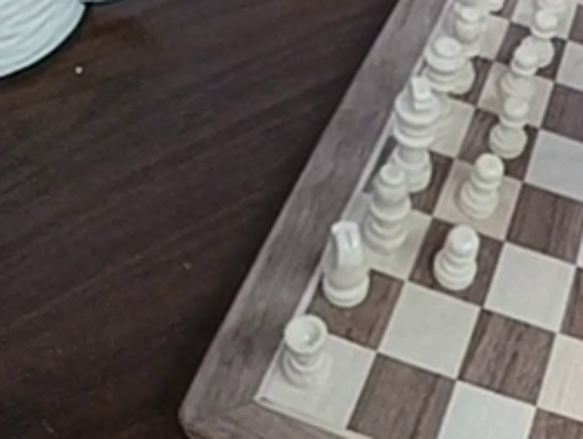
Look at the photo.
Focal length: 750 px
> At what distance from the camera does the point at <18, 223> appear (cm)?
It's about 32.3 cm away.
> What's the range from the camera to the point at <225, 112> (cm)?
The depth is 35.2 cm.
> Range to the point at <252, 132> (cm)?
The camera is 34.5 cm from the point at <252, 132>.
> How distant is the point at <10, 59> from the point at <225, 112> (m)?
About 0.116 m.
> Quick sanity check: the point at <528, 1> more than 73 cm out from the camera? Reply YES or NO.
NO.
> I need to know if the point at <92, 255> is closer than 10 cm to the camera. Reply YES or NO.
NO.
